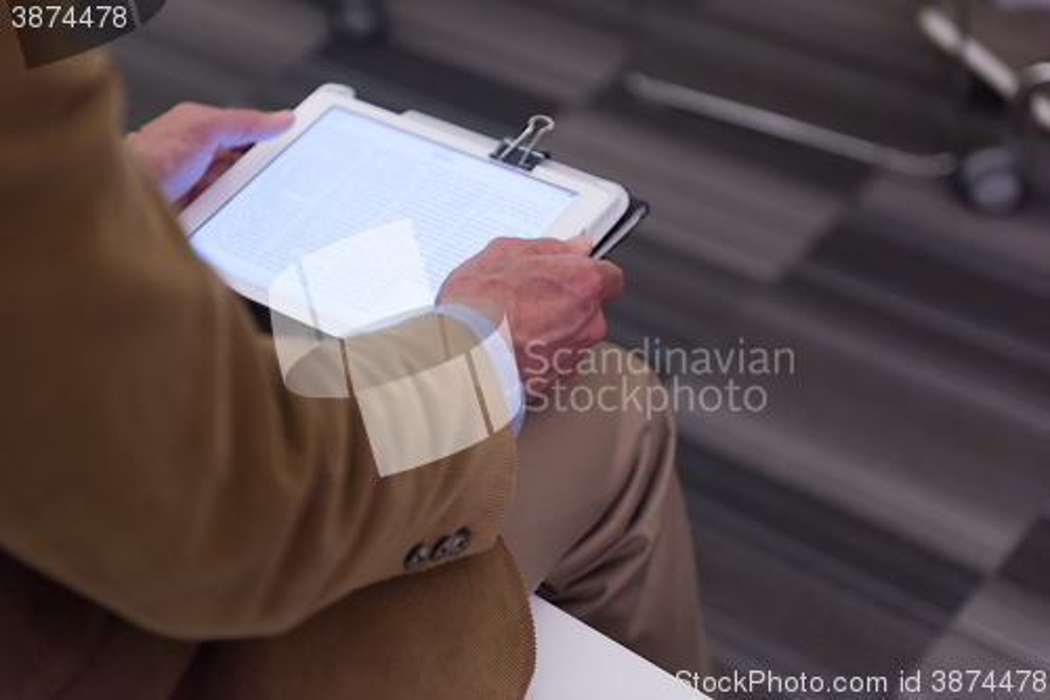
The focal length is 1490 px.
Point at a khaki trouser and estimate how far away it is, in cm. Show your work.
Position in the image: (607, 513)
Opposite edges: (574, 379), (658, 665)
Size in pixels = sqrt((658 - 574)**2 + (665 - 379)**2) = 298 px
Physical size ~ 20.2 cm
Depth = focal length * physical size / size in pixels = 1490 * 20.2 / 298 = 101.0 cm
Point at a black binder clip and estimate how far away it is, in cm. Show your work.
Position in the image: (521, 148)
Opposite edges: (507, 162), (553, 120)
Size in pixels = sqrt((553 - 507)**2 + (162 - 120)**2) = 62 px
Physical size ~ 4.1 cm
Depth = focal length * physical size / size in pixels = 1490 * 4.1 / 62 = 98.5 cm
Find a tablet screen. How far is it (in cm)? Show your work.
Position in the image: (370, 200)
Opposite edges: (194, 234), (572, 192)
Size in pixels = sqrt((572 - 194)**2 + (234 - 192)**2) = 380 px
Physical size ~ 24.6 cm
Depth = focal length * physical size / size in pixels = 1490 * 24.6 / 380 = 96.5 cm
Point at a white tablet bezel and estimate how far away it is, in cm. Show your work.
Position in the image: (326, 97)
Opposite edges: (187, 207), (624, 190)
Size in pixels = sqrt((624 - 187)**2 + (207 - 190)**2) = 437 px
Physical size ~ 28.2 cm
Depth = focal length * physical size / size in pixels = 1490 * 28.2 / 437 = 96.2 cm
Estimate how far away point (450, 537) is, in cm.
82.8
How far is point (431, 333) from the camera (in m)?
0.840
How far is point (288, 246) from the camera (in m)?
0.949
